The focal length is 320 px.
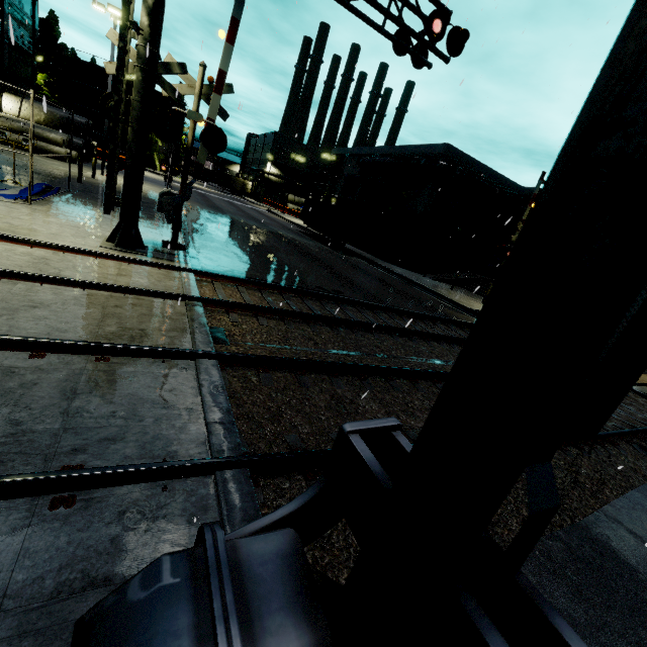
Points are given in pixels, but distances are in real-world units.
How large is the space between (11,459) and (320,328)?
6.15 m

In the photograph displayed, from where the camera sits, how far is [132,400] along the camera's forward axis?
141 inches

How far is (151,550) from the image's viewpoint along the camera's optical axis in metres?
2.29

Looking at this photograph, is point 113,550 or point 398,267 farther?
point 398,267

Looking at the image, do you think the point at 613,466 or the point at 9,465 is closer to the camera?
the point at 9,465

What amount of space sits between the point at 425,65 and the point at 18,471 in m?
13.5

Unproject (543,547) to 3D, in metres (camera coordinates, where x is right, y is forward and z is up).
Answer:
(2.60, 3.83, -2.65)

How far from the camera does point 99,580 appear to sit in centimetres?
204

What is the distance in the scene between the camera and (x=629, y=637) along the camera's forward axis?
10.2ft

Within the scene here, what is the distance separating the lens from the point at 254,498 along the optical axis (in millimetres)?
2895

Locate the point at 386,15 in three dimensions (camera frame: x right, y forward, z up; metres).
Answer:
(1.68, 8.62, 8.20)

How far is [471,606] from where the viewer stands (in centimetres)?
61

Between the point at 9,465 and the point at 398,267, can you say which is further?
the point at 398,267

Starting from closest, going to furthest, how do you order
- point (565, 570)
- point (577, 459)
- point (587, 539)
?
point (565, 570) < point (587, 539) < point (577, 459)

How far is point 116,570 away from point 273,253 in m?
15.9

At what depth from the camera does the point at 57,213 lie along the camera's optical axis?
9.86m

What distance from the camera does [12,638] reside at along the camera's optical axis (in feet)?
5.61

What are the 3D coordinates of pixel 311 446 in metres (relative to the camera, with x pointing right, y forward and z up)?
(-0.14, 3.96, -1.50)

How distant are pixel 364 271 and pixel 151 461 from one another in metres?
19.7

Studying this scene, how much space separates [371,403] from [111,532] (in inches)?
152

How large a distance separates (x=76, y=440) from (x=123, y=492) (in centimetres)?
76

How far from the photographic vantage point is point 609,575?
374 centimetres

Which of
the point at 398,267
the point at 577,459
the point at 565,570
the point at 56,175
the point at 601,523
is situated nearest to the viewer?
the point at 565,570
